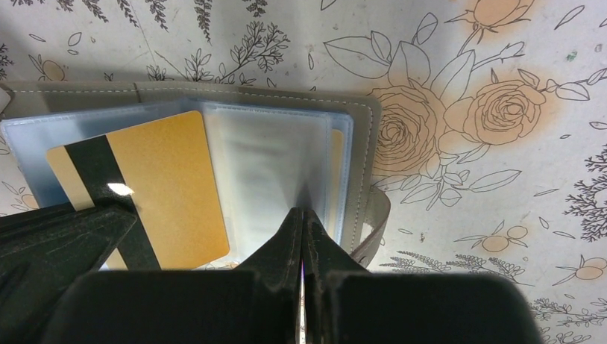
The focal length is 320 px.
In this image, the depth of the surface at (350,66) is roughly 0.12 m.
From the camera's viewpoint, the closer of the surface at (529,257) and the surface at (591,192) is the surface at (591,192).
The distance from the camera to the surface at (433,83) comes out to 0.12 m.
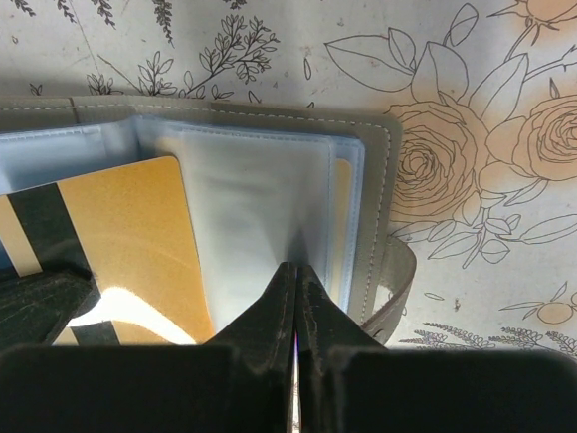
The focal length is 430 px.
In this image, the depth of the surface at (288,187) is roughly 0.14 m.
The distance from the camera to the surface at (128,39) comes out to 0.13 m.
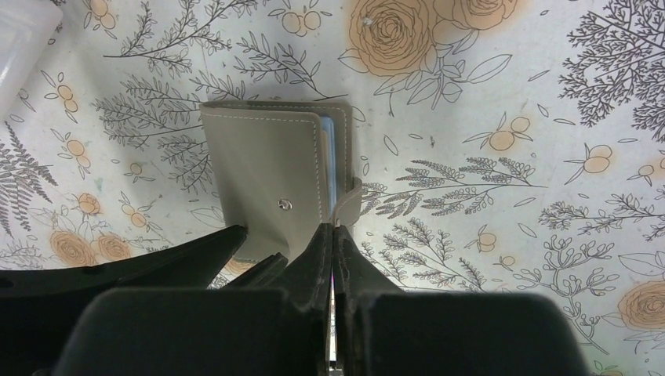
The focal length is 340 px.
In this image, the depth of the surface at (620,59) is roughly 0.15 m.
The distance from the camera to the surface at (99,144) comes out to 0.22 m.
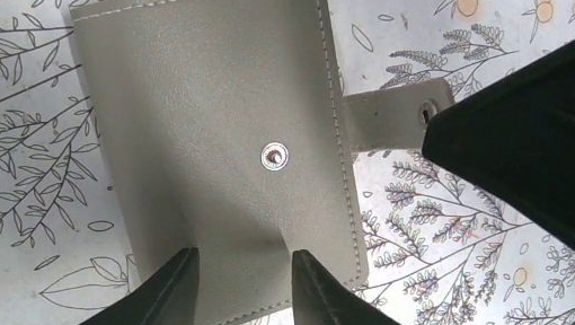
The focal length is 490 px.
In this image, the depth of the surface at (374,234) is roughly 0.19 m.
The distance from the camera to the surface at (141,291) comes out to 0.10 m.
